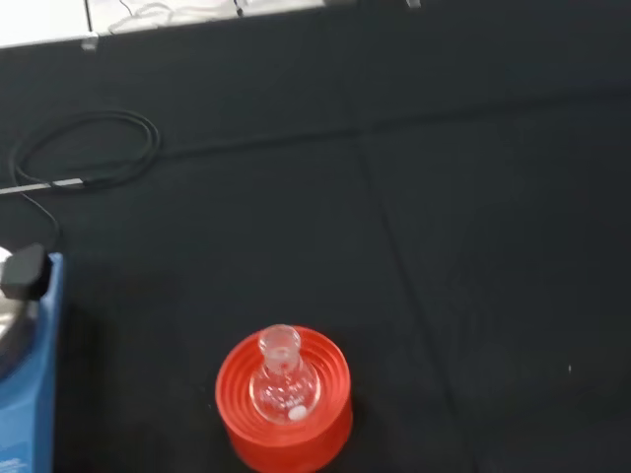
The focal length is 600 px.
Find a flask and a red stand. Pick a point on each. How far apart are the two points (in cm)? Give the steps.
Flask: pixel (282, 382), depth: about 40.6 cm
Red stand: pixel (290, 448), depth: about 39.2 cm
Gap in the image plane: about 4.0 cm
Depth gap = 40.6 - 39.2 = 1.4 cm
Distance = sqrt(gap in the image plane^2 + depth gap^2) = sqrt(4.0^2 + 1.4^2) = 4.2 cm
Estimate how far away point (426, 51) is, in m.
0.822
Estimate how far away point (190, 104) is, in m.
0.765
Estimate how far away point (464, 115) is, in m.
0.714
